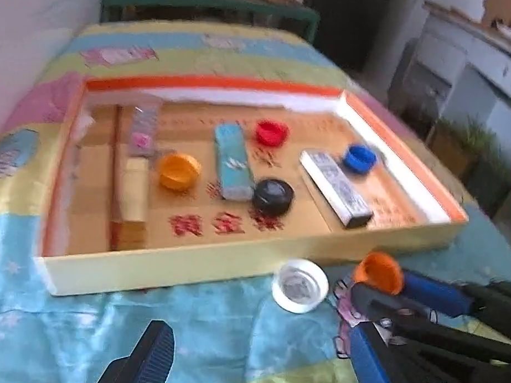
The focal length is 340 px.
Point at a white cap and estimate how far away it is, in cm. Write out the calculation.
Position in the image: (299, 286)
Edge pixels: (277, 271), (322, 301)
Size in pixels = √((322 − 277)² + (301 − 271)²) = 54 px
Actual size ≈ 3.2 cm
Distance = focal length × actual size / size in pixels = 340 × 3.2 / 54 = 20.1 cm
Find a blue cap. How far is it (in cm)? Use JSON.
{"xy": [358, 159], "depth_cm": 31.9}
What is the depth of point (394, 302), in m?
0.168
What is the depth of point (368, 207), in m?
0.257
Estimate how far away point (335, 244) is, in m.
0.206
